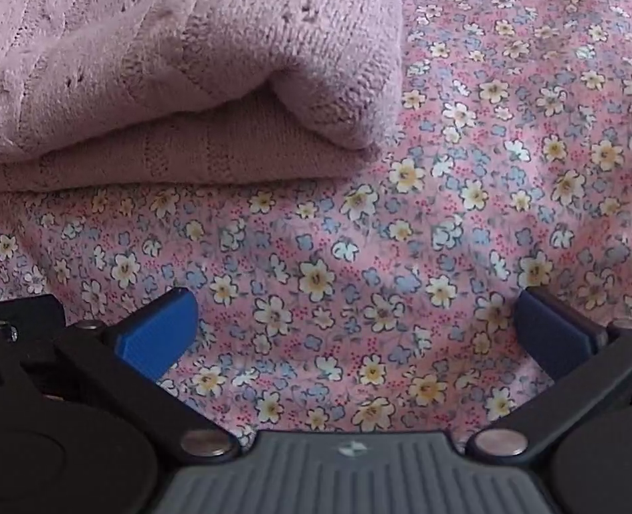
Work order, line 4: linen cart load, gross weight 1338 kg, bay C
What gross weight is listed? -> 1338 kg
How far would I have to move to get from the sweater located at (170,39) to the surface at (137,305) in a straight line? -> It's about 10.2cm.
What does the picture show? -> A folded pink knit item lies on floral fabric, with a gripper's dark arms and blue-tipped fingers in the foreground.
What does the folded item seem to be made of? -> It seems to be made of knitted yarn.
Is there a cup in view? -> No, there isn't.
